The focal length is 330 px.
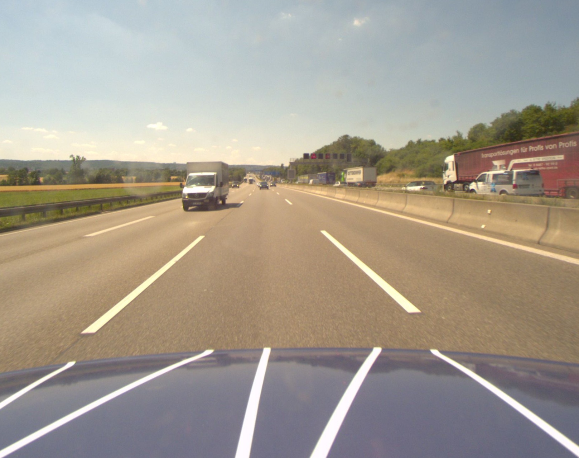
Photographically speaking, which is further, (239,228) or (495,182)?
(495,182)

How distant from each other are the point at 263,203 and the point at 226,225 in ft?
37.1

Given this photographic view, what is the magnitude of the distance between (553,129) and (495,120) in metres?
11.4

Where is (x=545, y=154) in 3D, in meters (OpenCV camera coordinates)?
(16.71, -4.99, 22.26)

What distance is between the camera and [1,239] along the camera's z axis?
420 inches

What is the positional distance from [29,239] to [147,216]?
257 inches

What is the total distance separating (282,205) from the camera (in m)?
21.7

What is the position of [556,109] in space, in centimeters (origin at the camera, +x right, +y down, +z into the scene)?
(4090, -1871, 5146)

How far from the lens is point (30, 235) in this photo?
11.4 meters

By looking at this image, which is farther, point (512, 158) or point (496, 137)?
point (496, 137)

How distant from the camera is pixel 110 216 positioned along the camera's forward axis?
1769 centimetres

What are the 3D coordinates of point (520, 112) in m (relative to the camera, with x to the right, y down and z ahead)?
(41.35, -21.28, 59.64)

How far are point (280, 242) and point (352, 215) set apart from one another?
260 inches

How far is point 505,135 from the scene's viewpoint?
5912 centimetres

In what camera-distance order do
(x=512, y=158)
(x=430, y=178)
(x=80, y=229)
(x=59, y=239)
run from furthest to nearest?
(x=430, y=178)
(x=512, y=158)
(x=80, y=229)
(x=59, y=239)

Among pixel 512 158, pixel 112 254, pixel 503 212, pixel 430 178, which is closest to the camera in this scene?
pixel 112 254

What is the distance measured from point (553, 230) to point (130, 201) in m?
24.9

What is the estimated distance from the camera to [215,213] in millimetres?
17491

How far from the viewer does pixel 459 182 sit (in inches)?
1278

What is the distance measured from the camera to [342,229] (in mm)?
10992

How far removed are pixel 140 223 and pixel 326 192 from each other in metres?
21.8

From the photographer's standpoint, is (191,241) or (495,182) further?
(495,182)

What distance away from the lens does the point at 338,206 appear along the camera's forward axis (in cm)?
1982
